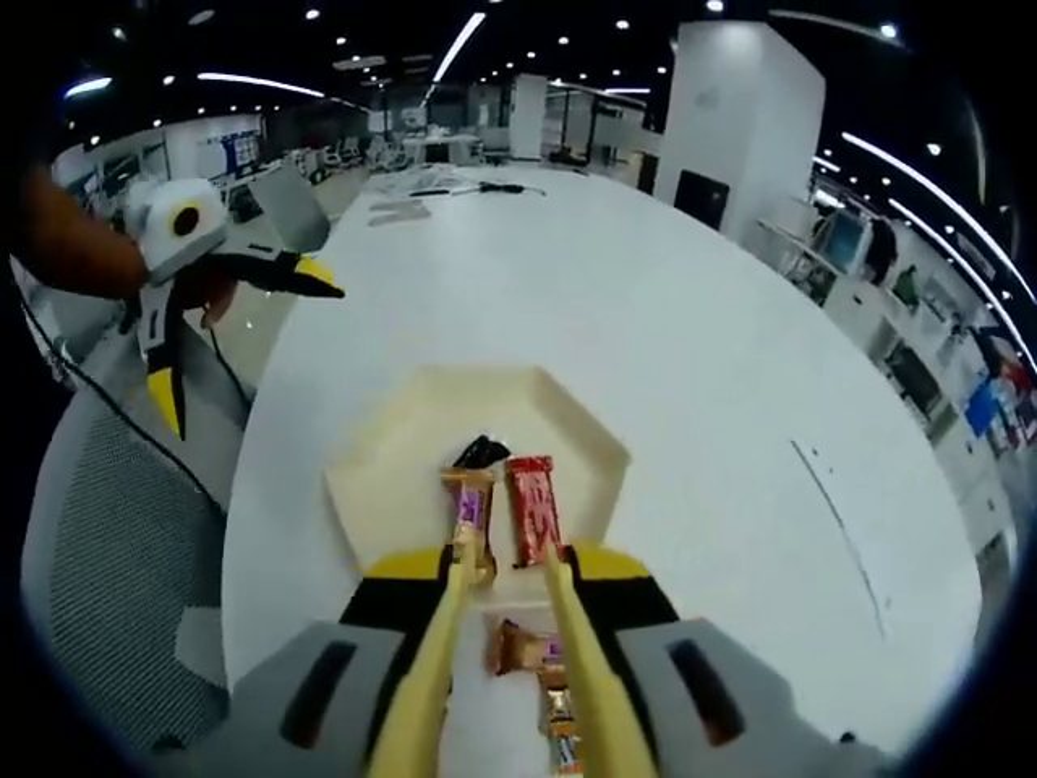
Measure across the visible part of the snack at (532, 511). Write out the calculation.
True size ≈ 2.7 cm
Opposite edges: (513, 513), (554, 509)
Apparent size = sqrt((554 - 513)^2 + (513 - 509)^2) = 41 px
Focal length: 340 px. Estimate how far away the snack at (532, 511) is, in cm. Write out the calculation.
Distance from the camera = focal length * true size / apparent size = 340 * 2.7 / 41 = 22.4 cm
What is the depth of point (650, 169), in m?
2.703
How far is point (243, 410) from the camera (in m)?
0.285
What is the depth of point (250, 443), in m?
0.252
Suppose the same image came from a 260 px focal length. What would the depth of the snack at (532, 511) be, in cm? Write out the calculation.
Distance from the camera = focal length * true size / apparent size = 260 * 2.7 / 41 = 17.1 cm
